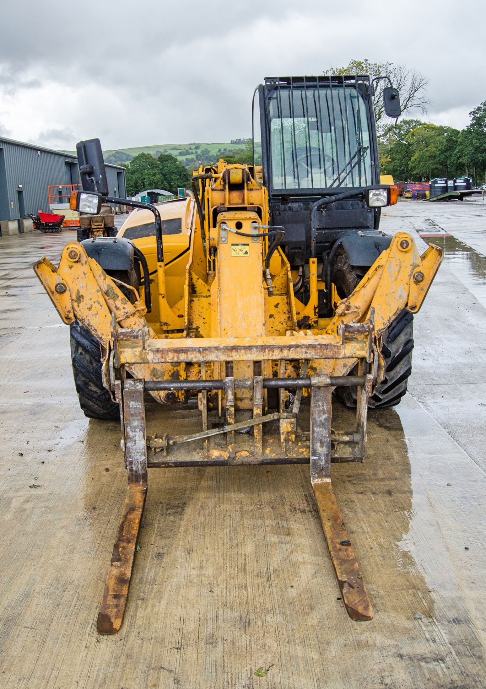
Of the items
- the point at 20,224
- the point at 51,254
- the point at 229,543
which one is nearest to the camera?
the point at 229,543

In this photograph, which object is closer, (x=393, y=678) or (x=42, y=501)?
(x=393, y=678)

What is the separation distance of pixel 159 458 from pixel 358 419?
124cm

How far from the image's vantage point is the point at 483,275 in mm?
12414

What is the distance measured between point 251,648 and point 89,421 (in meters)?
3.11

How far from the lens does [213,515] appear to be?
3.87 metres

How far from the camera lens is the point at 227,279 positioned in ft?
13.0

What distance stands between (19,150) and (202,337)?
102 ft

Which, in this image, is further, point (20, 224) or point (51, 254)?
point (20, 224)

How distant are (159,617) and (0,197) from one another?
29.8m

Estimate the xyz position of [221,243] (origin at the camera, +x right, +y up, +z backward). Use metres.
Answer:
(-0.14, 0.65, -4.03)

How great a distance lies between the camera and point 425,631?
9.39ft

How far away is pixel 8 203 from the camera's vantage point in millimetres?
29812

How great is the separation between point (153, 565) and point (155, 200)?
93.3ft

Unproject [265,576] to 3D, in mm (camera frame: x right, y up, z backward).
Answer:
(120, -1214, -3275)

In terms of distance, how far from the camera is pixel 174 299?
6184 millimetres

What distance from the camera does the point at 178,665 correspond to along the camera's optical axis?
107 inches

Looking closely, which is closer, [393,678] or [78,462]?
[393,678]

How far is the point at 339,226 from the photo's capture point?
533cm

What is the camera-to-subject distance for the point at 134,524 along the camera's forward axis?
3.55 metres

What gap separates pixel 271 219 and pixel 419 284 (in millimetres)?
1757

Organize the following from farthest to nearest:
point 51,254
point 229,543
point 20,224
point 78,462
point 20,224 > point 51,254 > point 78,462 > point 229,543

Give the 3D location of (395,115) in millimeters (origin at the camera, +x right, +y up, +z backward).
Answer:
(1253, 1882, -5141)
